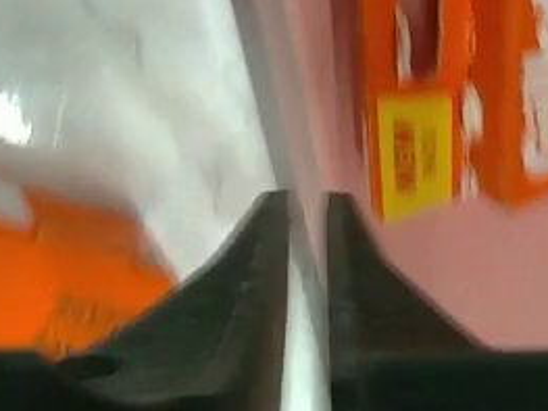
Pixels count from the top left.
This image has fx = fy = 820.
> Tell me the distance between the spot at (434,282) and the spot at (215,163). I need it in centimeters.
6
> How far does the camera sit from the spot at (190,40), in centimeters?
18
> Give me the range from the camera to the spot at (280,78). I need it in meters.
0.20
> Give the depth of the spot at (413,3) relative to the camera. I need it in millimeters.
148
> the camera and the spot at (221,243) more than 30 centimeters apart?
No
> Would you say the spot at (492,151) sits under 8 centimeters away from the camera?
No
